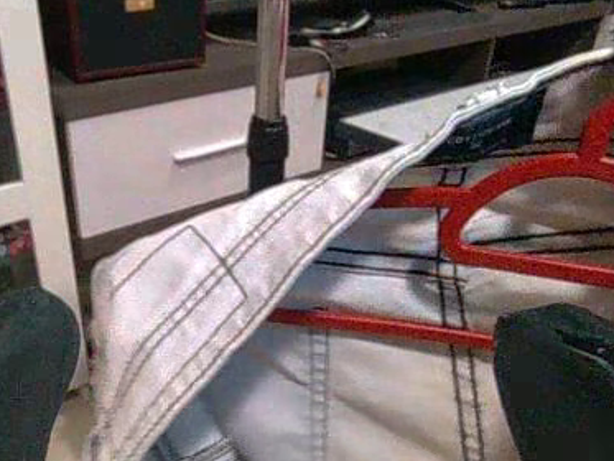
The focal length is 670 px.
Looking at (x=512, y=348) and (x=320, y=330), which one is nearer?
(x=512, y=348)

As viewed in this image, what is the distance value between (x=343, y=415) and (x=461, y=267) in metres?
0.083

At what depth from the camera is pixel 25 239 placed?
999 millimetres

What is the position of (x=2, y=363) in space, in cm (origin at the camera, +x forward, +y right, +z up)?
(7.1, -3.4, -1.5)

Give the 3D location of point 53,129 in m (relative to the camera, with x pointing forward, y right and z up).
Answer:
(0.945, -0.368, 0.147)

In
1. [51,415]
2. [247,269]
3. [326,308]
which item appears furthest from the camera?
[326,308]

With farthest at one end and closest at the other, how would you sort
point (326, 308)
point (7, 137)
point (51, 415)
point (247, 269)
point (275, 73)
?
point (7, 137) > point (275, 73) > point (326, 308) > point (247, 269) > point (51, 415)

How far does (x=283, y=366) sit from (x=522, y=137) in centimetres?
13.6

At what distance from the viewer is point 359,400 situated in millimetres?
287

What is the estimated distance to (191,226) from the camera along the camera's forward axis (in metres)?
0.236

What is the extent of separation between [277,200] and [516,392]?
0.461 ft

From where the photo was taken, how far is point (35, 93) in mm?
909

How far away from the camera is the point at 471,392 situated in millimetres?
272

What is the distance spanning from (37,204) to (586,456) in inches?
38.88

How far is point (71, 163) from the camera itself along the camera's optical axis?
997 mm

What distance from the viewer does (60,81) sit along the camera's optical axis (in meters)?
1.007

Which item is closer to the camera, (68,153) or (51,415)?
(51,415)

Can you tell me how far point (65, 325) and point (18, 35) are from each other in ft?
2.940

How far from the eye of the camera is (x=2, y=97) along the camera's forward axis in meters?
0.907

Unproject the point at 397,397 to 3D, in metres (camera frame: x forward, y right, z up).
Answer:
(0.281, 0.037, -0.070)

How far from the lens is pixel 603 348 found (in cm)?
8.4

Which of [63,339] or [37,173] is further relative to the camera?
[37,173]
